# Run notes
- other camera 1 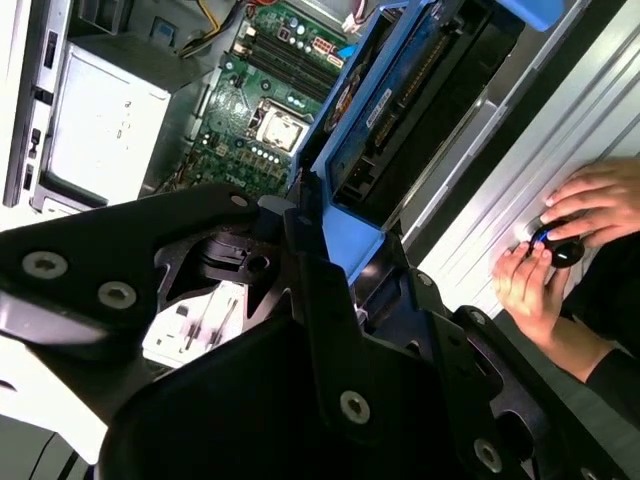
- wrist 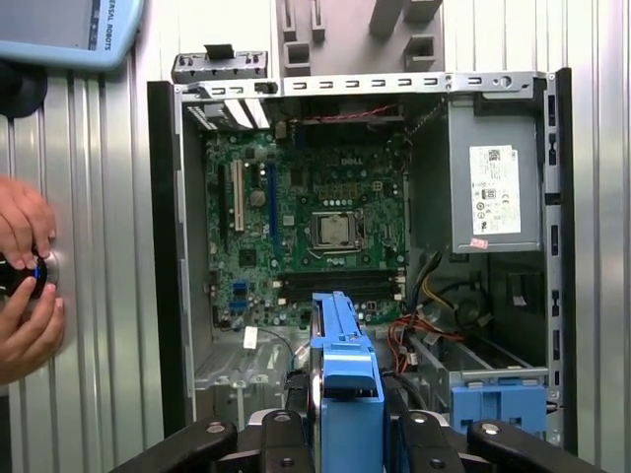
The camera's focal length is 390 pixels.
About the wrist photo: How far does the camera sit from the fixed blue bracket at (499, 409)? 33.8 cm.
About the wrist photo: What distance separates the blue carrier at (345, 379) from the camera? 12.9 cm.
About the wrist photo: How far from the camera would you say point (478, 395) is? 33.6 cm.
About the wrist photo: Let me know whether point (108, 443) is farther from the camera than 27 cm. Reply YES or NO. YES.
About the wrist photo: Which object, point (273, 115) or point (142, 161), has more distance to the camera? Point (142, 161).
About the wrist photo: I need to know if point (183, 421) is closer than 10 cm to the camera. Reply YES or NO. NO.
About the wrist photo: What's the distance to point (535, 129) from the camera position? 34.1 cm.
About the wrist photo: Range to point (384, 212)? 48.4 cm.
